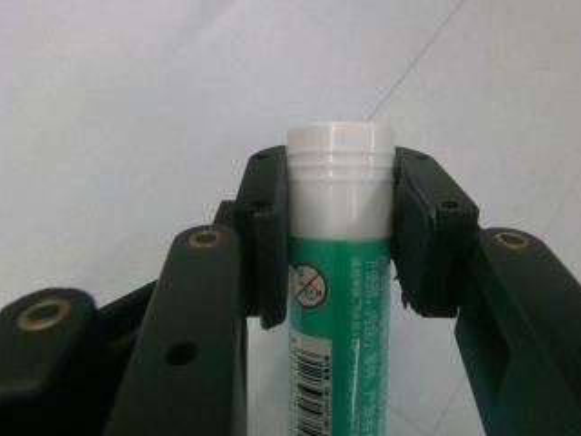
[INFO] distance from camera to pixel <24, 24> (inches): 7.5
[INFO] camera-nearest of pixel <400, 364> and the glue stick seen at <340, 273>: glue stick seen at <340, 273>
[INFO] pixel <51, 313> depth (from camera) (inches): 2.4
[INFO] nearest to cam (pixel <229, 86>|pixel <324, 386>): pixel <324, 386>
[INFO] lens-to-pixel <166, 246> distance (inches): 6.4
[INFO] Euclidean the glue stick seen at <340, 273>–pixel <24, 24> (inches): 8.0
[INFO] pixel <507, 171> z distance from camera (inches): 6.7
